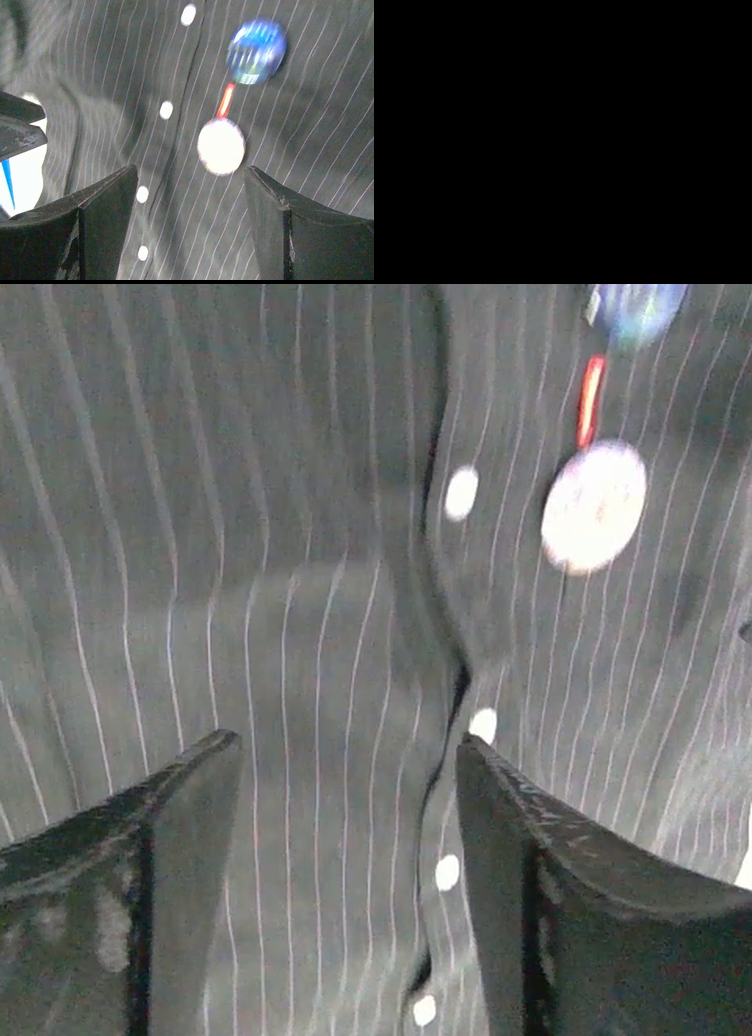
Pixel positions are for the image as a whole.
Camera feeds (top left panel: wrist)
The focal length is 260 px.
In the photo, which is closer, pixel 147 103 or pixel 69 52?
pixel 147 103

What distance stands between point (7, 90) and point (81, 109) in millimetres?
196

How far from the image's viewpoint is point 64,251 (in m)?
0.073

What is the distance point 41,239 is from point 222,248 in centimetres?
18.7

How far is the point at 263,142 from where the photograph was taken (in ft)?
0.608

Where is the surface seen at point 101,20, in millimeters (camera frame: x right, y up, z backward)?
(-87, 123, -265)

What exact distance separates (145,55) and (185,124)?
0.251 feet

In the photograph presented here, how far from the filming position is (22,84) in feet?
1.283

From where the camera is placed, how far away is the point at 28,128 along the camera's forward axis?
0.614 feet

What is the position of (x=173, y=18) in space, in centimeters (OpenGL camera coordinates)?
(-1.1, 10.4, -21.8)

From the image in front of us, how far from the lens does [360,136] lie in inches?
5.82

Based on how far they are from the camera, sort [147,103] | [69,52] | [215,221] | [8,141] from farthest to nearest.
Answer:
[69,52]
[147,103]
[215,221]
[8,141]

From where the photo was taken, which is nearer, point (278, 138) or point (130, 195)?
point (130, 195)

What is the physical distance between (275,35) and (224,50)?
0.041 metres

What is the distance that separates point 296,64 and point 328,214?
124mm

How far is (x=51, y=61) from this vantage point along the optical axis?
0.311m

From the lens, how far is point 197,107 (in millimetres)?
216

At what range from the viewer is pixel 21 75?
1.278 ft

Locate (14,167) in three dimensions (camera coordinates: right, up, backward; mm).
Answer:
(-308, -49, -469)

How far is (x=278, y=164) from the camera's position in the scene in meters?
0.180

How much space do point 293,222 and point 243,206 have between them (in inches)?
5.35

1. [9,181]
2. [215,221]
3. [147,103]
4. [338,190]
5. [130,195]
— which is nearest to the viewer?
[130,195]

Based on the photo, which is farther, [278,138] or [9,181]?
[9,181]
